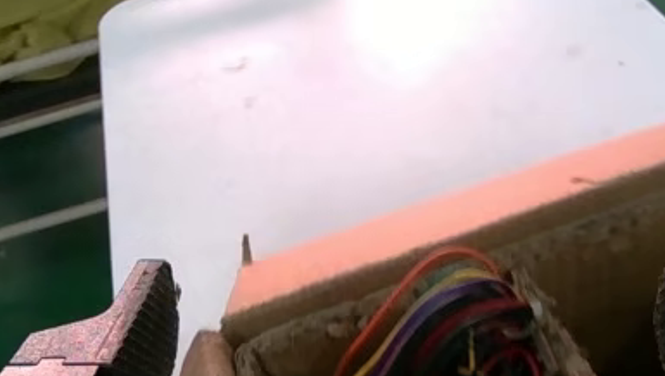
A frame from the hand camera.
1. distance the surface at <358, 294> and the surface at <66, 49>
(Unit: m)
1.285 metres.
2. Need depth of the surface at <94, 75> from the camera. (Unit: m)
1.457 metres.
3. Please tell me whether the surface at <358, 294> or the surface at <225, 64> is farther from the camera.
The surface at <225, 64>.
4. 0.44 metres: is the surface at <334, 171> farther than that from the camera? (Y/N)
Y.
5. Where along the depth axis is the surface at <173, 128>, counting from the camera, in m?
0.793 metres.
